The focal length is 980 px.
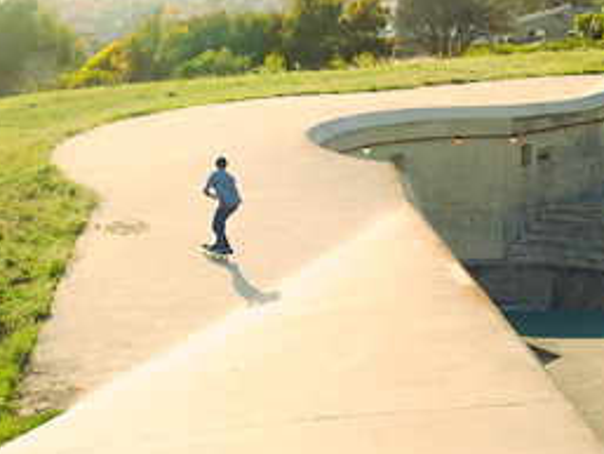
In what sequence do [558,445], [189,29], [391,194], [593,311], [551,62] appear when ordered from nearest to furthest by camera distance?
1. [558,445]
2. [391,194]
3. [593,311]
4. [551,62]
5. [189,29]

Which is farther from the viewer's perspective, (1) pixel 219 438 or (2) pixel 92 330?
(2) pixel 92 330

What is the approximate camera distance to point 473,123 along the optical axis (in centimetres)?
2289

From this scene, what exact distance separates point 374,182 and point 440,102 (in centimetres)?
699

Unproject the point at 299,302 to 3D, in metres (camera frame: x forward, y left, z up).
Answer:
(12.58, 0.03, -0.97)

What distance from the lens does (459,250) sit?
23.6 m

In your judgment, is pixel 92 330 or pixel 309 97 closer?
pixel 92 330

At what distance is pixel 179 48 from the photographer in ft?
244

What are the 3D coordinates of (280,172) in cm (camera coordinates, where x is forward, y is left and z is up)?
(1909, 41, 102)

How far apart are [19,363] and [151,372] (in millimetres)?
1927

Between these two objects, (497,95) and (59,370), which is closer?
(59,370)

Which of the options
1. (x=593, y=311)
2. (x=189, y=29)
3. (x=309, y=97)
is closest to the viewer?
(x=593, y=311)

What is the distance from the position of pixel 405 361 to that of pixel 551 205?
1493cm

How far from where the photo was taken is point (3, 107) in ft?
97.3

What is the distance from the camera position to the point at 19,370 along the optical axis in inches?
466

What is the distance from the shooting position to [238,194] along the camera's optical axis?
1652 centimetres

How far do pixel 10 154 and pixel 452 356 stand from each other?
47.2 ft

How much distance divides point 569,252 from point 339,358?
14.1 metres

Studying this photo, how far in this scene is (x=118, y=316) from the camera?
519 inches

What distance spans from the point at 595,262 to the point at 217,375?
47.3 feet

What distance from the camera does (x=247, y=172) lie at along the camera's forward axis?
19.1 m

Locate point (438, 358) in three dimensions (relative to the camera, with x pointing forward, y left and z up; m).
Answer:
(10.13, -1.42, -1.37)

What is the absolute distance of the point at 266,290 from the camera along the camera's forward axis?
13.6 m
